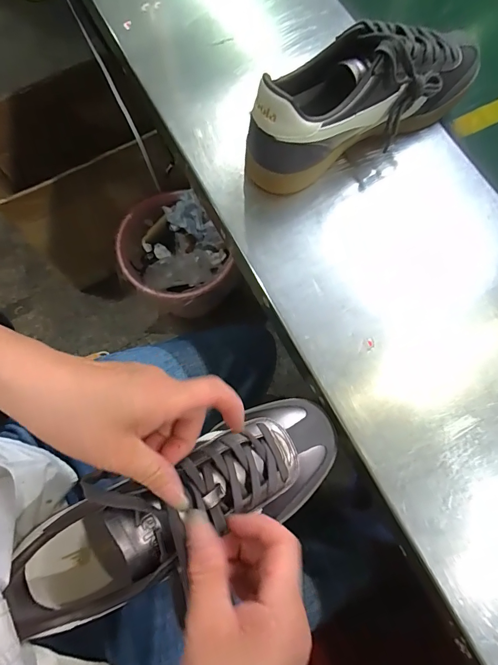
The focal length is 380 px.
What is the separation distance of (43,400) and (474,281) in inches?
16.23

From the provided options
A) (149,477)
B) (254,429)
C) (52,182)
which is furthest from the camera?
(52,182)

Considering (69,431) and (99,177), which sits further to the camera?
(99,177)

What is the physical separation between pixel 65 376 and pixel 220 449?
0.427 feet

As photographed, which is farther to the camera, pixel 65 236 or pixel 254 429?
pixel 65 236

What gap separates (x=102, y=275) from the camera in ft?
3.53

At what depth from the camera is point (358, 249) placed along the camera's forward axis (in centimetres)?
42.3

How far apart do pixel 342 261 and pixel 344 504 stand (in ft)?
2.15

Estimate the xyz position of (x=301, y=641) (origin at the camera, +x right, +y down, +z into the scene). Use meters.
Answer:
(0.028, 0.164, 0.204)

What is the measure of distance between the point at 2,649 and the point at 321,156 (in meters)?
0.42

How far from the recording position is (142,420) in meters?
0.23

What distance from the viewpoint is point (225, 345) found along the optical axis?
20.47 inches

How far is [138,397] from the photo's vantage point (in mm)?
225

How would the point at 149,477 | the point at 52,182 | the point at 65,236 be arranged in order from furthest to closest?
the point at 65,236, the point at 52,182, the point at 149,477

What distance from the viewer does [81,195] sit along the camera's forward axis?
78.0cm

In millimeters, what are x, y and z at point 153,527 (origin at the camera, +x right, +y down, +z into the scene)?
(-64, 131, 258)

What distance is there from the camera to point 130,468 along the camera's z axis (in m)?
0.23

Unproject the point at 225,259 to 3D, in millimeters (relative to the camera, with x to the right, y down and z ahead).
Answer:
(-54, -167, 884)

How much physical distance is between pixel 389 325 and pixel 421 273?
66 millimetres

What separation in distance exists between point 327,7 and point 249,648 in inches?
24.21

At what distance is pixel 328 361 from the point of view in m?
0.35

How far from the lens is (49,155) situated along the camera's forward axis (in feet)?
3.00

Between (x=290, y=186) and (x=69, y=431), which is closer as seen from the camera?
(x=69, y=431)
